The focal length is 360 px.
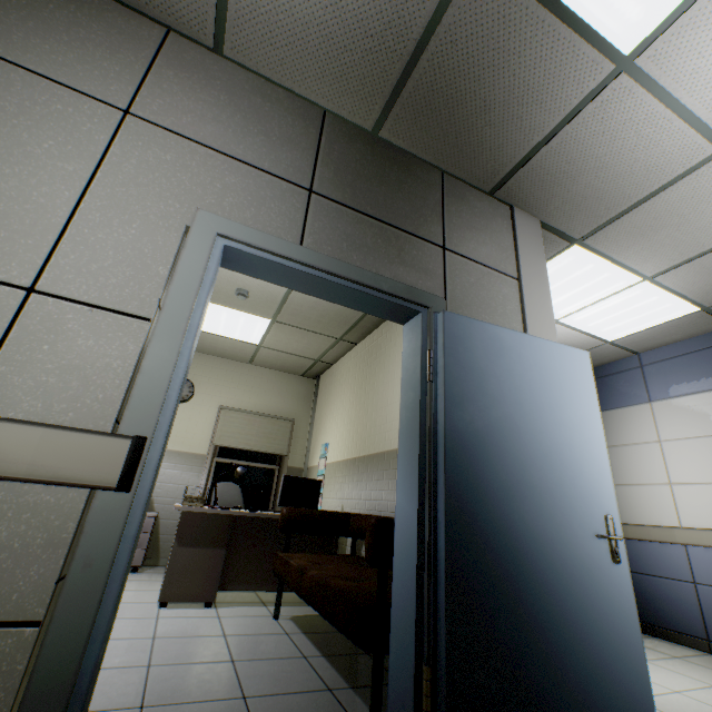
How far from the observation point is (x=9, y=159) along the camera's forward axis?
1400 millimetres

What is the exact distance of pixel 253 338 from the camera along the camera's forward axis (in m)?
5.55

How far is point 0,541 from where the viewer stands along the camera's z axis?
1.05 metres

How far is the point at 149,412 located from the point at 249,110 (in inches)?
69.0

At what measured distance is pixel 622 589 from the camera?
5.74 feet

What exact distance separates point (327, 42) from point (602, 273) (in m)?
3.07

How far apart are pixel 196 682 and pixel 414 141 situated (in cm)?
358

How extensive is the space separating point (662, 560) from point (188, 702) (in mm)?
4956

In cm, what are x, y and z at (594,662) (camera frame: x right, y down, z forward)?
(105, 135, 157)

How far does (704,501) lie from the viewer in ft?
12.7

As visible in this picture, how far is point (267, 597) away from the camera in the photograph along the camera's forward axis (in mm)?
3996

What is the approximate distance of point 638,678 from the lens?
162cm

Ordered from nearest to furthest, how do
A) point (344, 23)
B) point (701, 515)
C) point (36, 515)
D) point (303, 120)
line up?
point (36, 515)
point (344, 23)
point (303, 120)
point (701, 515)

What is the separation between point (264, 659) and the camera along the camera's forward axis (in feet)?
7.98

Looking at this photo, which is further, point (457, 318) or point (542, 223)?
point (542, 223)

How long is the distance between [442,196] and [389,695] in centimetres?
278

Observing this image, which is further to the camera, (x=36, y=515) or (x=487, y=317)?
(x=487, y=317)

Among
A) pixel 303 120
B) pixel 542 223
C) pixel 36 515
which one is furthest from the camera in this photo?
pixel 542 223

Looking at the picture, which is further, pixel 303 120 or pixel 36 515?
pixel 303 120

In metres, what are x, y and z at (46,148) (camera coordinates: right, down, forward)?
(-1.28, -0.86, 1.47)

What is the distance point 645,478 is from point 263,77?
5.73 meters

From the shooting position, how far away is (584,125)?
220 centimetres

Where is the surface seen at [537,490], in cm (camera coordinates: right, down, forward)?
(91, 67, 179)
